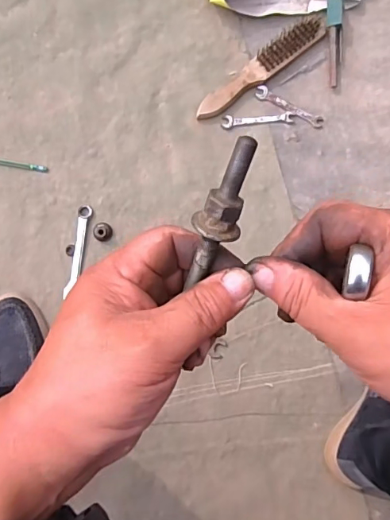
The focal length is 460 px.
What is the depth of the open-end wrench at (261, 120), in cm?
74.8
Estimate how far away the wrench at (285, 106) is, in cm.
75.5
